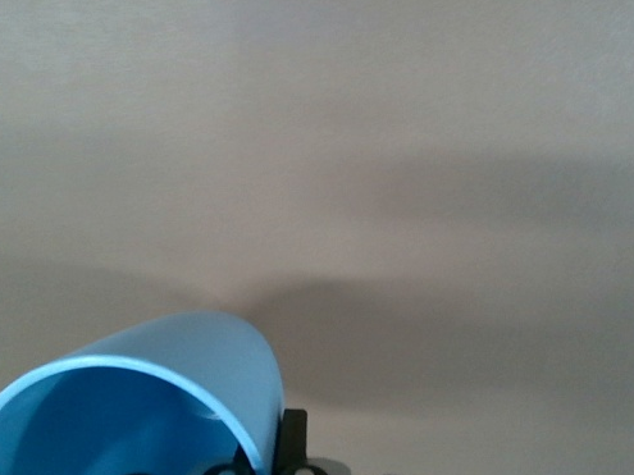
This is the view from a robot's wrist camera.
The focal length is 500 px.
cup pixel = (144,398)
